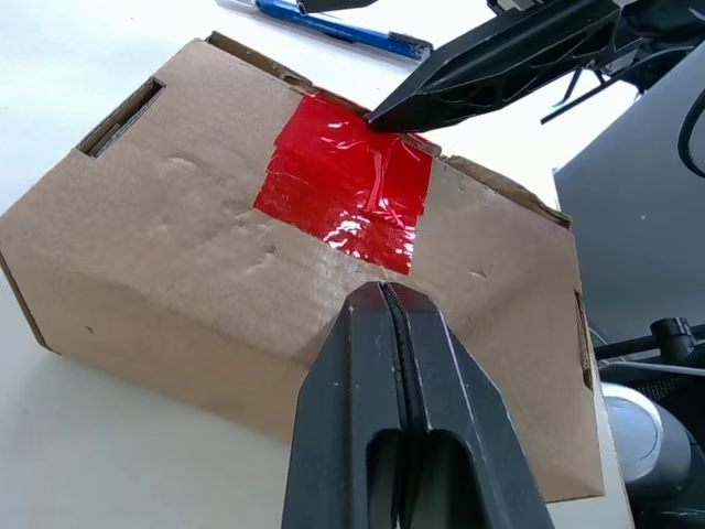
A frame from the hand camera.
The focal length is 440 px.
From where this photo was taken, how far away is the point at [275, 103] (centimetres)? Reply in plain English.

The point at [275, 103] appears at a camera distance of 14.4 cm.

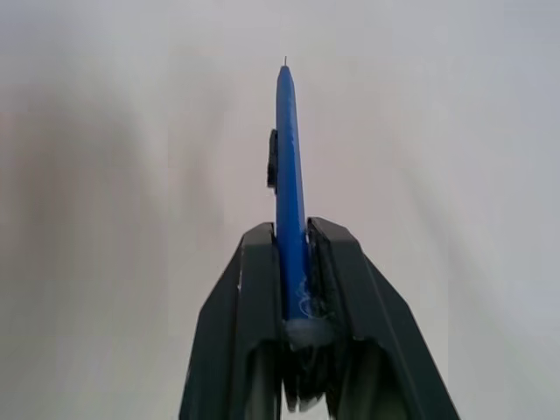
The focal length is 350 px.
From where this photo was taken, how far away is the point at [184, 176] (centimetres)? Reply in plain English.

The point at [184, 176] appears at a camera distance of 19.4 cm.

